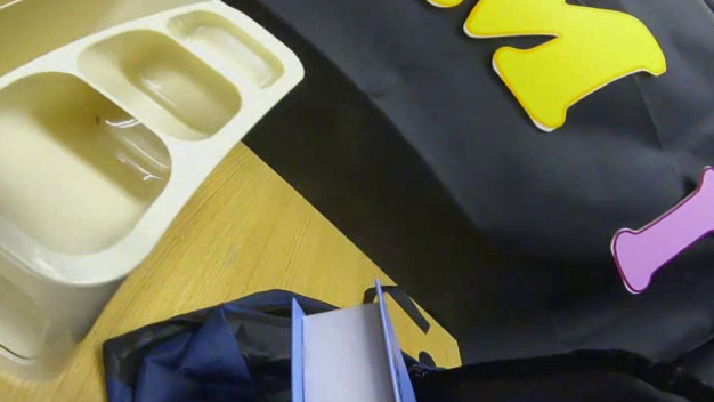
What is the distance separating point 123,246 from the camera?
0.10 m

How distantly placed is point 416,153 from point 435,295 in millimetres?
284

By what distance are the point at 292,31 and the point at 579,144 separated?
0.41m

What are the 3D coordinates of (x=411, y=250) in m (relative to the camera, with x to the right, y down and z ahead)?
(0.084, 0.085, 0.547)

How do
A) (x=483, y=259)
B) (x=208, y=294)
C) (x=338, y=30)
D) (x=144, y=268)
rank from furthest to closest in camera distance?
(x=483, y=259) > (x=338, y=30) > (x=208, y=294) > (x=144, y=268)

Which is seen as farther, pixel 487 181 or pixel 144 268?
pixel 487 181

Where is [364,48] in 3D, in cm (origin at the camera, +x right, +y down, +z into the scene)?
(0.7, -22.4, 42.4)

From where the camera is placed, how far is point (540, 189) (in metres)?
0.47

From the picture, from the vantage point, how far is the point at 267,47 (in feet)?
0.74

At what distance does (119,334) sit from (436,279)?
486 mm

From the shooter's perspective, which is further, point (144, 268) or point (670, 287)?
point (670, 287)

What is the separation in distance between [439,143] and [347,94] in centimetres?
13.9

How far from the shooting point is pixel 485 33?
1.342 feet

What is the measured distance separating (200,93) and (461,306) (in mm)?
565

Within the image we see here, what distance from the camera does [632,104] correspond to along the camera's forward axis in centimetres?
40.3

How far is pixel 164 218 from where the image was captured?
4.47 inches

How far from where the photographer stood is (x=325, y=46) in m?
0.42

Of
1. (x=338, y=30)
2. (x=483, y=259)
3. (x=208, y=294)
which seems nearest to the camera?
(x=208, y=294)

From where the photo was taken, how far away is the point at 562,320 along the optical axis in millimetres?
543

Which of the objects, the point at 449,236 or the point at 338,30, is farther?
the point at 449,236

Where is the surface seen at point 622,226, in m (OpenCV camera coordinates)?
(0.415, 0.017, 0.460)

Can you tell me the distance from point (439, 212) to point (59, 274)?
1.558 feet

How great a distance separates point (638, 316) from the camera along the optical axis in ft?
1.55
